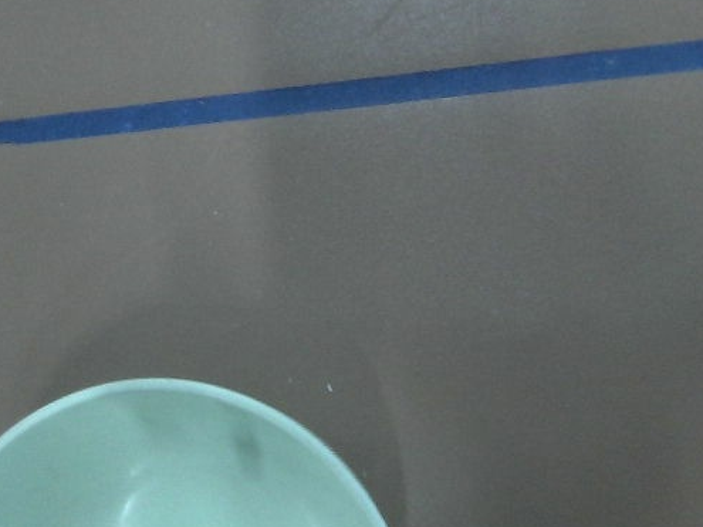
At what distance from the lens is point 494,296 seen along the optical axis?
218mm

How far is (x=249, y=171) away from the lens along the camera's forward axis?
0.233 meters

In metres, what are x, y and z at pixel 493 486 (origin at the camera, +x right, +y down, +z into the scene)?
(0.046, 0.072, 0.212)

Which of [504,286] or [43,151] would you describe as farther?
[43,151]

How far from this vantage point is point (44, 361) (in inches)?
9.34

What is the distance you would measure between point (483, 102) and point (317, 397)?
4.53 inches

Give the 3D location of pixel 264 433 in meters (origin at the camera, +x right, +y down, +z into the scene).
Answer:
(-0.027, 0.053, 0.205)

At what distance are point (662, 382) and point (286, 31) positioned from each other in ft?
0.572

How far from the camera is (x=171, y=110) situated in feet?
0.784

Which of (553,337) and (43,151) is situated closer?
(553,337)

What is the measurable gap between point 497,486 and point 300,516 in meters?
0.065

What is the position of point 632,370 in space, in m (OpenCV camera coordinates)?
(0.090, 0.034, 0.210)

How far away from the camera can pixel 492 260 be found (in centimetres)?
21.9

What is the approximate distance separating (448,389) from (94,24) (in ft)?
0.609

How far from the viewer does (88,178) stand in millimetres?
241

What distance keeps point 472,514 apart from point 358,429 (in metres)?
0.045

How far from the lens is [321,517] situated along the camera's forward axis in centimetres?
20.8

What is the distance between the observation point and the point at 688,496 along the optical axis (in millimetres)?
204

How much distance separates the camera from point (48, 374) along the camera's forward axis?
9.31 inches

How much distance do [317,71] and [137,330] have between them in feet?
0.367
